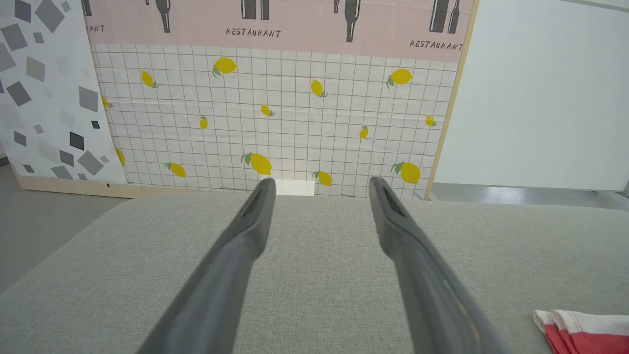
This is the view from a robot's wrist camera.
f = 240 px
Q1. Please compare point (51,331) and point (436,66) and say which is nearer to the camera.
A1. Point (51,331)

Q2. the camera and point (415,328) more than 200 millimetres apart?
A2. No

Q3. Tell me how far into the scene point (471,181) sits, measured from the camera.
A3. About 1143 millimetres

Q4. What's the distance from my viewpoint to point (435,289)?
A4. About 66 millimetres

